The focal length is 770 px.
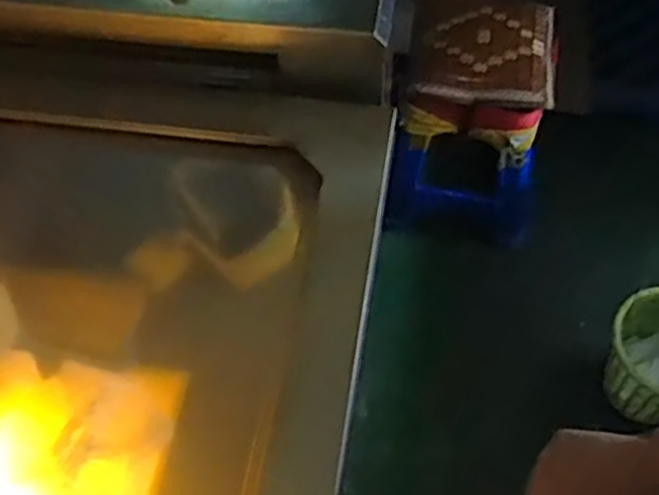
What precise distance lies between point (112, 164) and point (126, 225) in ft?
0.302

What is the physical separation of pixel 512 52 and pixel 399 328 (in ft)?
2.317

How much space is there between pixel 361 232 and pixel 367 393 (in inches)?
41.18

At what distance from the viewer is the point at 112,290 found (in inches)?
39.71

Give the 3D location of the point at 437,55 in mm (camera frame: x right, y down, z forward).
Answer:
(220, -389, 1557)

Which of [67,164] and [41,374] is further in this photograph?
[67,164]

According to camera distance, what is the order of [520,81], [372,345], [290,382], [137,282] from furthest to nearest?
[372,345]
[520,81]
[137,282]
[290,382]

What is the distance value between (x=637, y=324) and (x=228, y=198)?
1.118 meters

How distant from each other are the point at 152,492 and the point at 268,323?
0.737 feet

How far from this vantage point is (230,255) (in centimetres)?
99.9

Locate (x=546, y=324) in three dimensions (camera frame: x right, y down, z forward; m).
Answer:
(0.542, 0.193, 1.912)

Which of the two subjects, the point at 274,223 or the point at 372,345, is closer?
the point at 274,223

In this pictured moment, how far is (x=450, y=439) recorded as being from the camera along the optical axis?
1.870 metres

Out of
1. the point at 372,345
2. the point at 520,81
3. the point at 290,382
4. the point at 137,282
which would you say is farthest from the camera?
the point at 372,345

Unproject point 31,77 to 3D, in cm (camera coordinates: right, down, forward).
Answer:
(-38.6, -22.0, 100.5)

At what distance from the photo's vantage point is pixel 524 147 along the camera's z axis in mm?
1660

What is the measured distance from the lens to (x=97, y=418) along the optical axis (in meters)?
0.863

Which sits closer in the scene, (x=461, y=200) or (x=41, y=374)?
(x=41, y=374)

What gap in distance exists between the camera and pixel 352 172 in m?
0.905

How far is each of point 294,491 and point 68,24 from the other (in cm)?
63.0

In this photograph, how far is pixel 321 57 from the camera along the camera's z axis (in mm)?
939

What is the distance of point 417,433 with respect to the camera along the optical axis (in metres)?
1.867

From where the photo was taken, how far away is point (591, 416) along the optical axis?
6.167 ft
